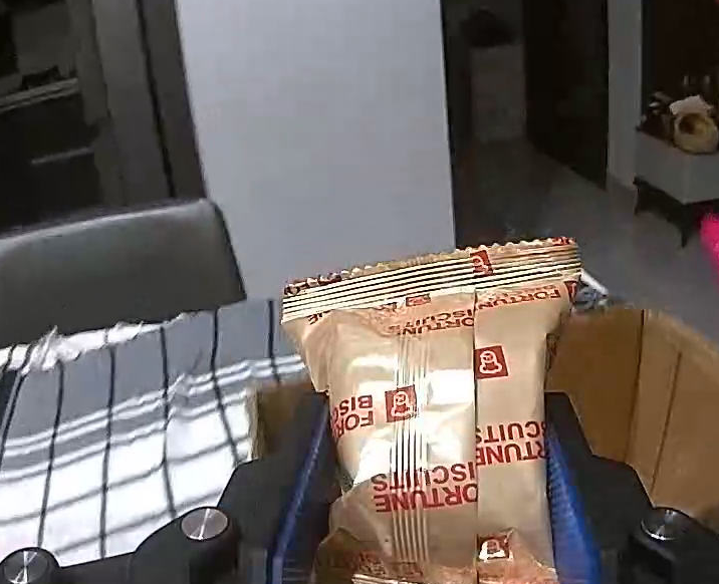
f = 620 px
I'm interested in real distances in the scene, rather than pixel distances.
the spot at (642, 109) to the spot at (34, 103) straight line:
3024 mm
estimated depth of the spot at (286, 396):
309 mm
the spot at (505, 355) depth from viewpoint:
108 mm
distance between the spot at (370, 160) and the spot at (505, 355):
1389 mm
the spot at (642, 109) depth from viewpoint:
2325 mm
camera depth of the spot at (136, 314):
723 mm
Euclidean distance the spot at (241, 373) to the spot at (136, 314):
215 mm
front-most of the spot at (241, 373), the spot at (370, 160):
the spot at (241, 373)
